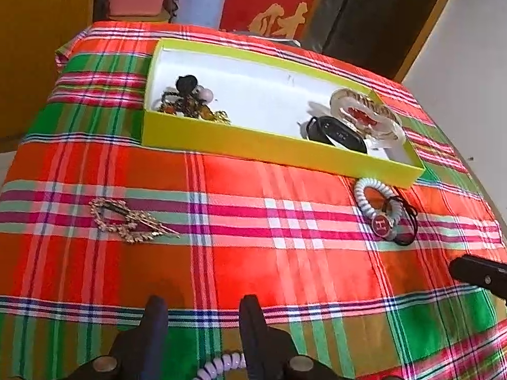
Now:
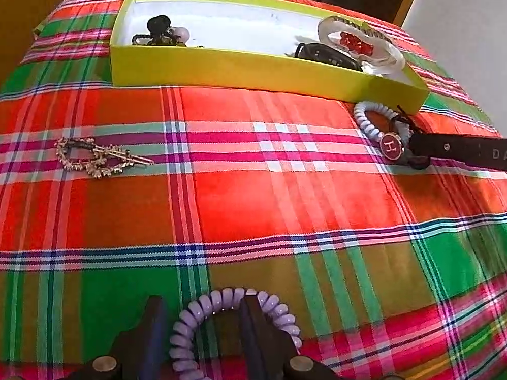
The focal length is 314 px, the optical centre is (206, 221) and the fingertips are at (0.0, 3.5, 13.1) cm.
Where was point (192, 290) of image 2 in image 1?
[207, 351]
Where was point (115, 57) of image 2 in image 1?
[147, 120]
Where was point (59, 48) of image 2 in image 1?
[88, 90]
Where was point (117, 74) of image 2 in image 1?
[146, 136]
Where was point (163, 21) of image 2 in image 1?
[191, 82]
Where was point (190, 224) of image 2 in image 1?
[208, 292]
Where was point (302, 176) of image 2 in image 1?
[302, 253]
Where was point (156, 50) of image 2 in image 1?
[186, 120]
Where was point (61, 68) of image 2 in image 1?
[91, 115]
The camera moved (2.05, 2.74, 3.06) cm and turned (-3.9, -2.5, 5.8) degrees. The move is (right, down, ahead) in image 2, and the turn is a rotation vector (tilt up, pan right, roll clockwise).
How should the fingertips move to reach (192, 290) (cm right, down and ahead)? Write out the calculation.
Same point in image 1: (207, 351)
Lens distortion: small
Without the rotation = (207, 351) rotated by (3.9, 2.5, -5.8) degrees = (232, 325)
Parallax in x = 232 - 192 = 40 px
Pixels from centre = 232 - 206 = 26 px
Depth = (focal length × move right - pixels from centre × move ahead) / parallax = (314 × 2.05 - 26 × 3.06) / 40 = (643.7 - 79.56) / 40 = 564.14 / 40 = 14.1 cm
Right of the camera = (x - centre x) × depth / focal length = (192 - 206) × 14.1 / 314 = -0.6 cm
Down from the camera = (y - centre y) × depth / focal length = (290 - 221) × 14.1 / 314 = 3.1 cm
From the fingertips = (right, down, depth) - fingertips = (-0.6, 3.1, 14.1) - (0.0, 3.5, 13.1) = (-0.6, -0.4, 1.0) cm
Would closing now pinch that exact spot? maybe
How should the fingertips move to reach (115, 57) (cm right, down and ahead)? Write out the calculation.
Same point in image 1: (147, 120)
Lens distortion: too large to triangulate
Depth by eye ≈ 18.5 cm
Right of the camera ≈ -6.2 cm
Down from the camera ≈ -11.2 cm
From the fingertips = (right, down, depth) - fingertips = (-6.2, -11.2, 18.5) - (0.0, 3.5, 13.1) = (-6.2, -14.7, 5.4) cm
Would closing now pinch that exact spot? no
